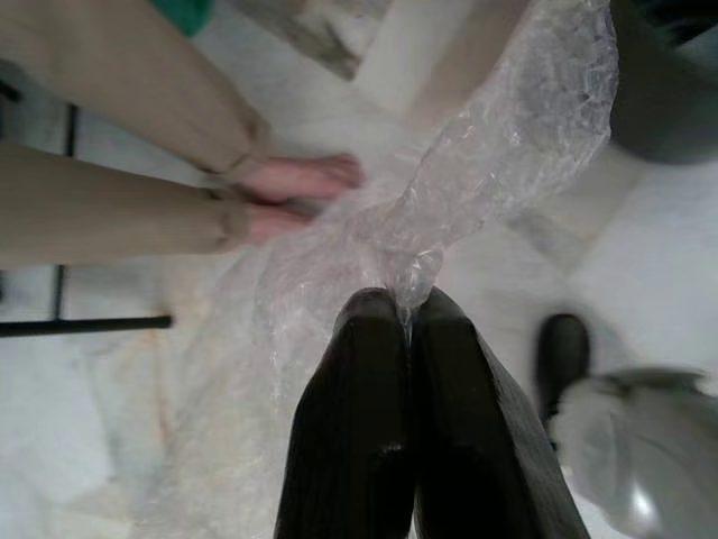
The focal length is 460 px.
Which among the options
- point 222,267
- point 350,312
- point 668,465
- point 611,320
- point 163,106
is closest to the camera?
point 350,312

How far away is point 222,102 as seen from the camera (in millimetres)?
497

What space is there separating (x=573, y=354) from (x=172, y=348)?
2.146 ft

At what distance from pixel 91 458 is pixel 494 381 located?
3.332 ft

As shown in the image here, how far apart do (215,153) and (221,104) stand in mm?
62

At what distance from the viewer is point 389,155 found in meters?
0.697

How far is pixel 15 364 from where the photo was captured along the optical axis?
0.905 meters

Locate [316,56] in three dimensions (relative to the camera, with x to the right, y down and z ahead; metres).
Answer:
(-0.076, -0.341, 0.742)

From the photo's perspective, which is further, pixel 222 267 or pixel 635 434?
pixel 222 267

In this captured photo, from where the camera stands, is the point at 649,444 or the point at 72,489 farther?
the point at 72,489

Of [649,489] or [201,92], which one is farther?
[201,92]

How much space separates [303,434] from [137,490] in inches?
37.24

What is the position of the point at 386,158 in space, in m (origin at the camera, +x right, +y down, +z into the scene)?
(0.036, -0.163, 0.698)

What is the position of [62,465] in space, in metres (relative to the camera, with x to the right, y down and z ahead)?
(-0.583, 0.390, 0.870)

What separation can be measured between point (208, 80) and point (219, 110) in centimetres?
3.5

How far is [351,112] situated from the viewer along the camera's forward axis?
716 mm

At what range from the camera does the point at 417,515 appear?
0.067 metres

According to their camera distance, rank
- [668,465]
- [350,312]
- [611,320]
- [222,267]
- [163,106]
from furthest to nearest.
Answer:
1. [222,267]
2. [611,320]
3. [163,106]
4. [668,465]
5. [350,312]

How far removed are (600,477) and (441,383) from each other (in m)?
0.265

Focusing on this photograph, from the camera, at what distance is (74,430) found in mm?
865

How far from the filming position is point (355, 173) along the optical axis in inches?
26.81

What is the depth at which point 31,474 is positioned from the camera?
0.888 m

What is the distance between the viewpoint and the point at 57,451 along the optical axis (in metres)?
0.873
